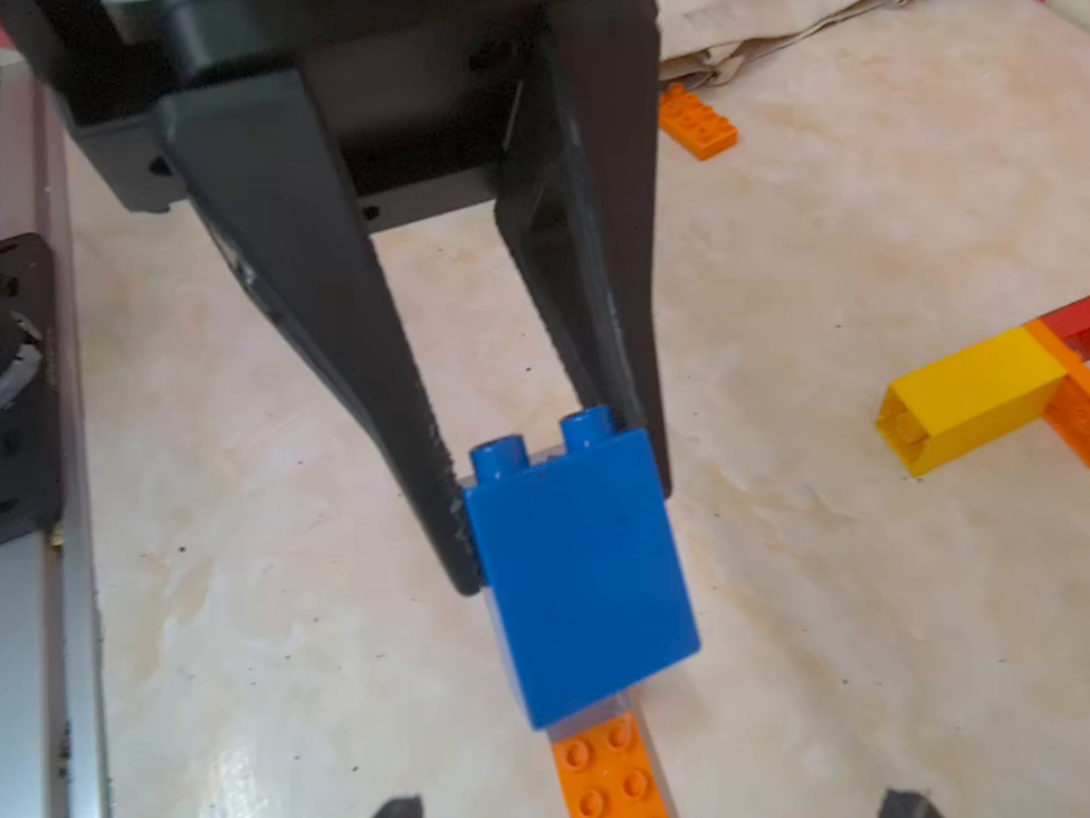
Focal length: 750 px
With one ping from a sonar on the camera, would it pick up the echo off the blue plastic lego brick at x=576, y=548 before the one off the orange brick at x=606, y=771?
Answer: Yes.
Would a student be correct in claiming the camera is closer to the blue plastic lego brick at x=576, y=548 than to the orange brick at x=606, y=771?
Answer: Yes.
